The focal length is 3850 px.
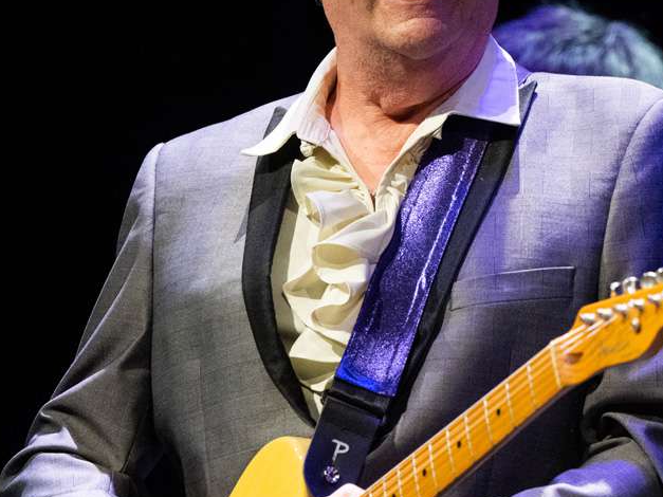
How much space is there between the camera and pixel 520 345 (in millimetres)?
5280

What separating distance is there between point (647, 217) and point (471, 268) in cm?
26

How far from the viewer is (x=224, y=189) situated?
6.03 m

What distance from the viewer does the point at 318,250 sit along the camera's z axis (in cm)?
570

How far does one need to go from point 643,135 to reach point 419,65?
0.51 m

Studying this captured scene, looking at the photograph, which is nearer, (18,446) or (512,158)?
(512,158)

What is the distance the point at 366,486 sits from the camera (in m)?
5.24

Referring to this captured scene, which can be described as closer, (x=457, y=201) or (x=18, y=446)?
(x=457, y=201)

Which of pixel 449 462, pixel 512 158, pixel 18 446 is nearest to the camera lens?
pixel 449 462

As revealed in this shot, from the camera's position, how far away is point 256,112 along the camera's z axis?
636 cm

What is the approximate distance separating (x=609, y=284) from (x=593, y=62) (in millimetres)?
2944

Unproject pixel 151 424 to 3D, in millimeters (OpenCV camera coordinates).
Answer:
(-291, 285, 6246)

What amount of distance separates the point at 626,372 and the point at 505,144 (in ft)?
1.89

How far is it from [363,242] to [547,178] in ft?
0.96

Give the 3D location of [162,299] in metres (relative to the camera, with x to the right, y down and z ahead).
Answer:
(-0.26, 0.08, 5.97)

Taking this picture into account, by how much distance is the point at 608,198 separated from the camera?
5407 mm

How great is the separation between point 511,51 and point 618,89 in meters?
2.66

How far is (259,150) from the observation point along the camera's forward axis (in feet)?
19.6

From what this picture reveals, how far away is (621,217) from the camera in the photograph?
5359 mm

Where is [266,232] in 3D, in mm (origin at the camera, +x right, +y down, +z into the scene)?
(-97, -25, 5813)

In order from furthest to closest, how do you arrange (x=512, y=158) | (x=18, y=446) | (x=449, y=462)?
(x=18, y=446), (x=512, y=158), (x=449, y=462)

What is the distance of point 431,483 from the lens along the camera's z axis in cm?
472

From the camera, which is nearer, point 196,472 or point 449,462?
point 449,462
